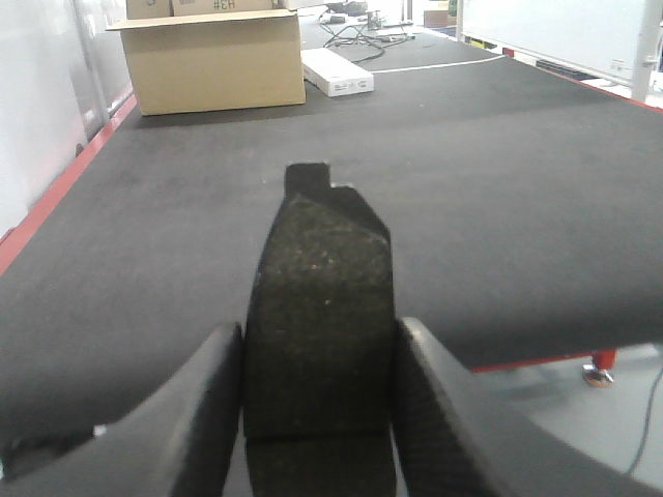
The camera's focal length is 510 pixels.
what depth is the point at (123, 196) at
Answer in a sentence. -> The point at (123, 196) is at a depth of 92.1 cm.
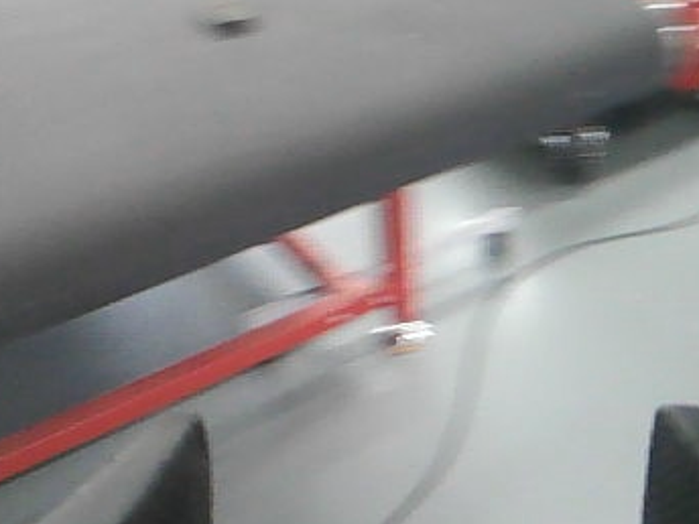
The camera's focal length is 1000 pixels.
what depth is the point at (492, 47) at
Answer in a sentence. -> The point at (492, 47) is at a depth of 88.3 cm.
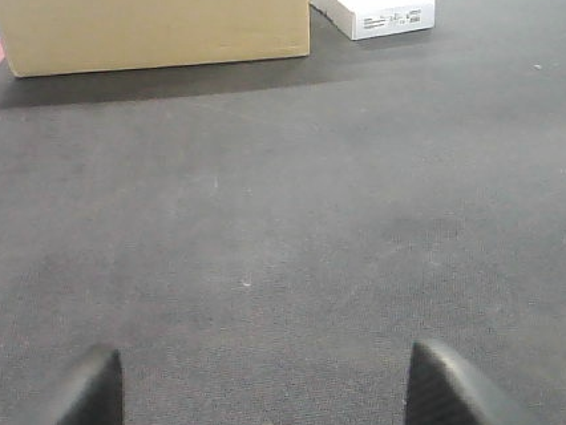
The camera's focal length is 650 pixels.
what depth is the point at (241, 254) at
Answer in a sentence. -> The point at (241, 254) is at a depth of 57.2 cm.
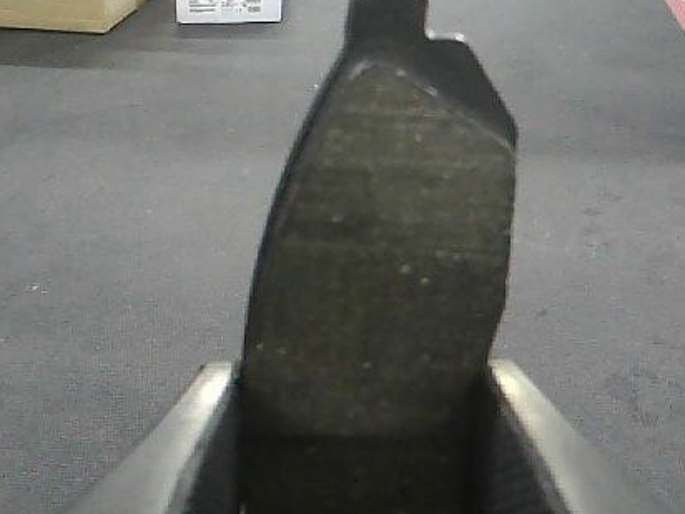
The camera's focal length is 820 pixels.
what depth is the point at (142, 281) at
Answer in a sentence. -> The point at (142, 281) is at a depth of 62.1 cm.
